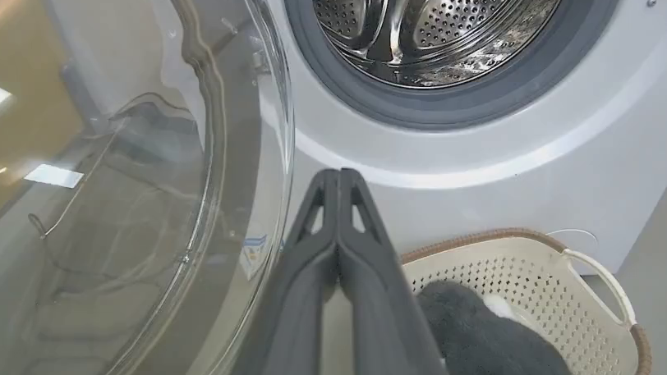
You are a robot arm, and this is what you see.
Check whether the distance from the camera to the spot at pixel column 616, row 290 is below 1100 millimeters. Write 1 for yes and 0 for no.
1

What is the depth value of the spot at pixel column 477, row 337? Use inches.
19.4

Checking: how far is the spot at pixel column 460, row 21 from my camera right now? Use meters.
0.746

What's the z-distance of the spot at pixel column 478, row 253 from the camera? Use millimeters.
581

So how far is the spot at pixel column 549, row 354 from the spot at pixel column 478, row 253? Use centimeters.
15.7

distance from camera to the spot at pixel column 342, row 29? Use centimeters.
77.9

